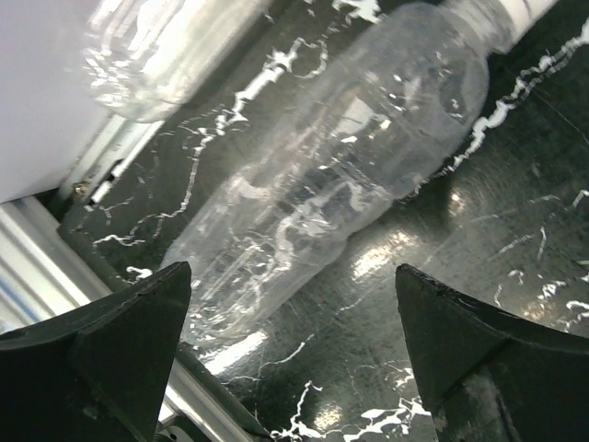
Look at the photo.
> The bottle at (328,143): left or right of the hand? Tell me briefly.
Right for the bottle at (328,143).
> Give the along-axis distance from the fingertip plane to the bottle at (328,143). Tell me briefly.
7.3 cm ahead.
